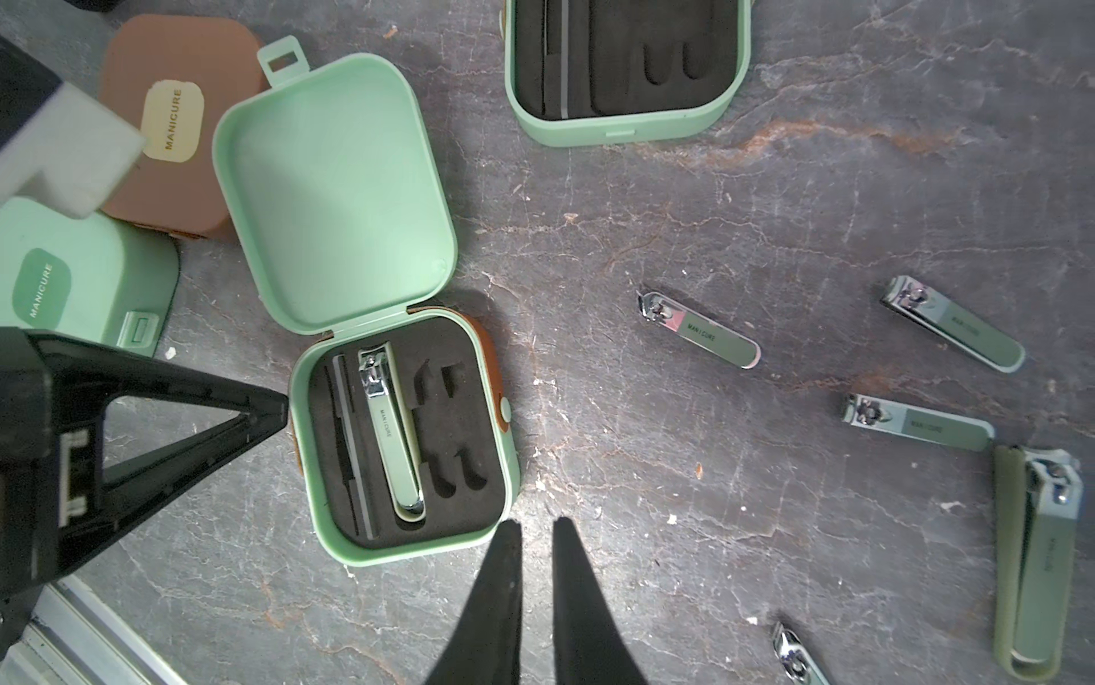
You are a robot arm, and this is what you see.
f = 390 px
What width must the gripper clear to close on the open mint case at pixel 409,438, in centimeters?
10.0
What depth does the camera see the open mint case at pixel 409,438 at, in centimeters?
20.1
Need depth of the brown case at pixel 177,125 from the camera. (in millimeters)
209
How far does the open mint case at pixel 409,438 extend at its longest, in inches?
10.1
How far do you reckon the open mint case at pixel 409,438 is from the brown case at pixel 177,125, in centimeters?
20.4
